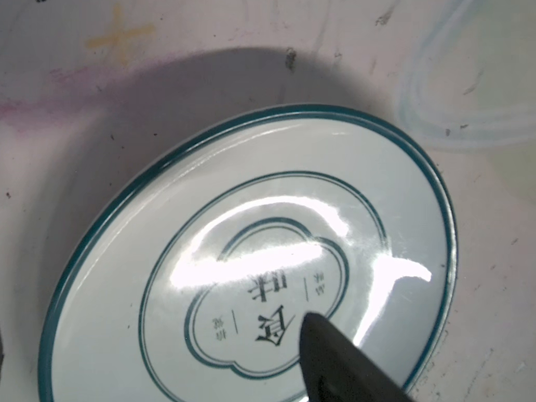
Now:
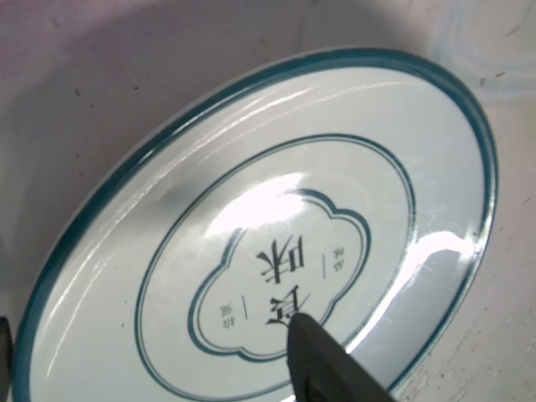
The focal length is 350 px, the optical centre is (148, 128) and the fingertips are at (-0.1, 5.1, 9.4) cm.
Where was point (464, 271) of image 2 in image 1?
[439, 301]
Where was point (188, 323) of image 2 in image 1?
[185, 331]
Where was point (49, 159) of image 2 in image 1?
[89, 186]
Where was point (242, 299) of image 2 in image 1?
[232, 313]
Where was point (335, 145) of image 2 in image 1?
[305, 180]
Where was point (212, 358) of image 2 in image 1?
[207, 369]
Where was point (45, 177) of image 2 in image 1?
[86, 200]
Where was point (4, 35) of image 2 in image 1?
[64, 97]
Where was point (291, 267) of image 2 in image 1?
[275, 287]
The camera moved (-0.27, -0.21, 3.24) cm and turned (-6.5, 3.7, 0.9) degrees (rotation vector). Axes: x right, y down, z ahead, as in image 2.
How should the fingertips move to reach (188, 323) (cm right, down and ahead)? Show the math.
In image 1: (185, 331)
Lens distortion: small
Corrected for the turn = (185, 331) rotated by (6.5, -3.7, -0.9) degrees = (164, 280)
Disparity in y = 280 - 323 = -43 px
Pixels from centre = 280 - 128 = 152 px
Depth = (focal length × move down - pixels from centre × move ahead) / disparity = (350 × (-0.21) - 152 × 3.24) / (-43) = (-73.5 - 492.48) / (-43) = -565.98 / (-43) = 13.2 cm
Right of the camera ≈ 1.5 cm
Down from the camera ≈ 6.8 cm
Offset = (right, down, depth) - fingertips = (1.5, 6.8, 13.2) - (-0.1, 5.1, 9.4) = (1.6, 1.7, 3.8) cm
If I closed now, would that point be between the fingertips? no
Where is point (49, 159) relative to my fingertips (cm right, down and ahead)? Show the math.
In image 1: (89, 186)
Lens distortion: small
Corrected for the turn = (89, 186) rotated by (6.5, -3.7, -0.9) degrees = (67, 147)
Disparity in x = 67 - 49 = 18 px
Pixels from centre = 67 - 148 = -81 px
Depth = (focal length × move right - pixels from centre × move ahead) / disparity = (350 × (-0.27) - (-81) × 3.24) / 18 = (-94.5 - (-262.44)) / 18 = 167.94 / 18 = 9.3 cm
Right of the camera = (x - centre x) × depth / focal length = (49 - 148) × 9.3 / 350 = -2.6 cm
Down from the camera = (y - centre y) × depth / focal length = (159 - 128) × 9.3 / 350 = 0.8 cm
Offset = (right, down, depth) - fingertips = (-2.6, 0.8, 9.3) - (-0.1, 5.1, 9.4) = (-2.5, -4.3, -0.1) cm
If I closed now, would that point be between the fingertips? no
